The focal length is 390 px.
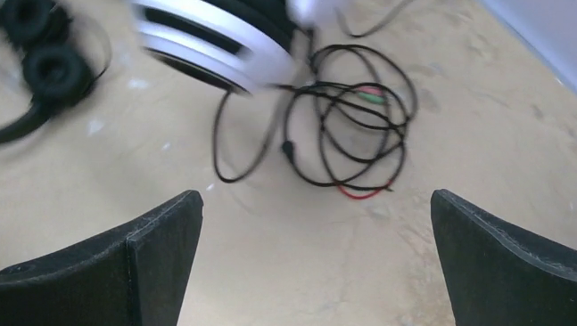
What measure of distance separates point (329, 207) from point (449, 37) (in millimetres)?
305

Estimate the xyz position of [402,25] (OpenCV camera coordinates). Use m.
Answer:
(0.163, -0.196, 0.535)

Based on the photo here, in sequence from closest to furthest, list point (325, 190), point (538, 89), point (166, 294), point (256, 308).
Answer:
point (166, 294) < point (256, 308) < point (325, 190) < point (538, 89)

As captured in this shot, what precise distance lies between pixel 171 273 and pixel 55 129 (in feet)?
1.365

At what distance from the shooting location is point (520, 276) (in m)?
0.081

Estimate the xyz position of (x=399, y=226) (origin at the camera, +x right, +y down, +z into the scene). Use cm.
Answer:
(13.5, 7.7, 46.0)

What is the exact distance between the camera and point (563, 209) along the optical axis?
481 mm

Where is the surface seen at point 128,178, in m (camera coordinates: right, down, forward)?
(-0.179, 0.018, 0.454)

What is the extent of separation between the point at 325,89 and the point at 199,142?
17.2 centimetres

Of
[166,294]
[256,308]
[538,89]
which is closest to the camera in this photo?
[166,294]

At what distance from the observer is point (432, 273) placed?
1.471 feet

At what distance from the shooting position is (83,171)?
0.452 meters

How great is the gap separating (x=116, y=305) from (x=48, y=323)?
22 millimetres

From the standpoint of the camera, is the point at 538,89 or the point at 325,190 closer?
the point at 325,190

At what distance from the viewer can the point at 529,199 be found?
18.94 inches

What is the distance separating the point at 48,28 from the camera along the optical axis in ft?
1.450

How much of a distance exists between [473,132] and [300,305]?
1.037ft

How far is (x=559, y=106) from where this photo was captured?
0.522 metres

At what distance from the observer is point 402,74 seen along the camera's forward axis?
51.4cm

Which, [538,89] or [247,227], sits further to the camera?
[538,89]

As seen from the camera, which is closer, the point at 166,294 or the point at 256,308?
the point at 166,294

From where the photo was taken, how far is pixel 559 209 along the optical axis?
481mm

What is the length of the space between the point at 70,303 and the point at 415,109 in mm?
486
